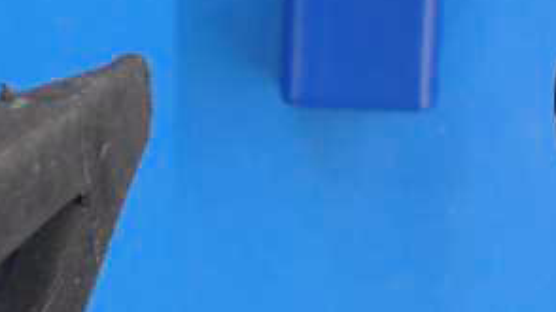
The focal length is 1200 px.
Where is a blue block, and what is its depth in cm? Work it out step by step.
Location: (364, 4)
Opposite edges: (286, 24), (437, 30)
Span in the image = sqrt((437 - 286)**2 + (30 - 24)**2) = 151 px
Physical span ~ 3.6 cm
Depth = focal length * physical span / span in the image = 1200 * 3.6 / 151 = 28.6 cm
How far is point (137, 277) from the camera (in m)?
0.325
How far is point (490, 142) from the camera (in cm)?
32.9
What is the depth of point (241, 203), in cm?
32.6
